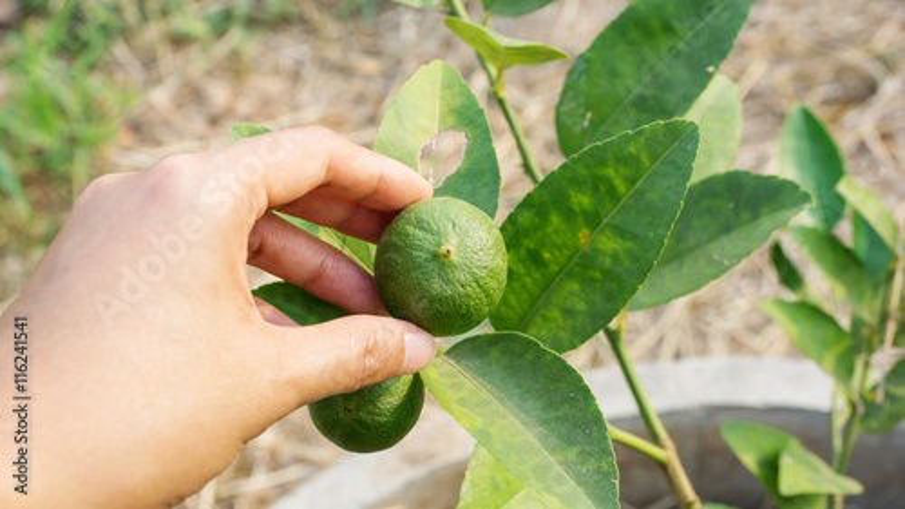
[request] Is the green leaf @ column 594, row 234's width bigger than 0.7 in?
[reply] yes
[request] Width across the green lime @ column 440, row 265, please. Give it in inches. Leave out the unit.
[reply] 1.5
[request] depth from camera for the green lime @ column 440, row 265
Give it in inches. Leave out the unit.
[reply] 16.5
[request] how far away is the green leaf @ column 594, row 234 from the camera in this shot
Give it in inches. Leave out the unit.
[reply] 16.6
